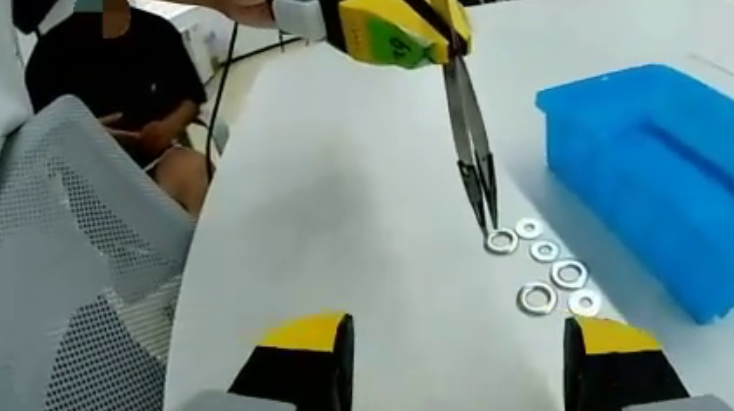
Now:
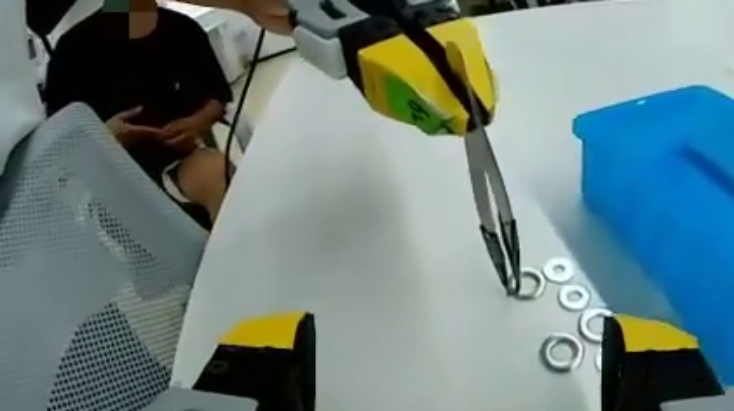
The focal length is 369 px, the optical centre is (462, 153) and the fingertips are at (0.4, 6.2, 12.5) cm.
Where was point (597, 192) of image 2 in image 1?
[560, 159]
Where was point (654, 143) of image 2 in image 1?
[615, 117]
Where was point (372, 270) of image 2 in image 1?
[348, 255]
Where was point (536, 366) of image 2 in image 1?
[513, 311]
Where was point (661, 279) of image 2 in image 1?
[624, 233]
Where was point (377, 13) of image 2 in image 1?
out of view
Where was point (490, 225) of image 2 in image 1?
[467, 159]
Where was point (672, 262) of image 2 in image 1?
[633, 217]
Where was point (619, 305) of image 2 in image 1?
[586, 257]
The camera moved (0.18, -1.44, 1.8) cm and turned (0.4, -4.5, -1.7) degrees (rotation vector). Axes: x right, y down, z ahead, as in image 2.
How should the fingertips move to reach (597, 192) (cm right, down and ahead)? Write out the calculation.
Match in image 1: (560, 159)
Lens distortion: small
With the camera's turn undone = (560, 159) rotated by (-0.4, 4.5, 1.7) degrees = (592, 165)
Parallax in y = 165 - 192 = -27 px
Pixels from centre = 165 - 153 = 12 px
Depth = (focal length · move down - pixels from centre · move ahead) / parallax = (369 · (-1.44) - 12 · 1.8) / (-27) = (-531.36 - 21.6) / (-27) = -552.96 / (-27) = 20.5 cm
Right of the camera ≈ 7.9 cm
Down from the camera ≈ 2.3 cm
From the fingertips = (right, down, depth) - fingertips = (7.9, 2.3, 20.5) - (0.4, 6.2, 12.5) = (7.5, -3.9, 8.0) cm
Between the fingers? no
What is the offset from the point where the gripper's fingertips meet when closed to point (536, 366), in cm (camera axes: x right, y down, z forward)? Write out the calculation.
Match in image 1: (513, 311)
Lens distortion: too large to triangulate
Estimated depth ≈ 13.4 cm
Right of the camera ≈ 3.1 cm
Down from the camera ≈ 9.0 cm
From the fingertips = (right, down, depth) - fingertips = (3.1, 9.0, 13.4) - (0.4, 6.2, 12.5) = (2.7, 2.8, 0.9) cm
Between the fingers? no
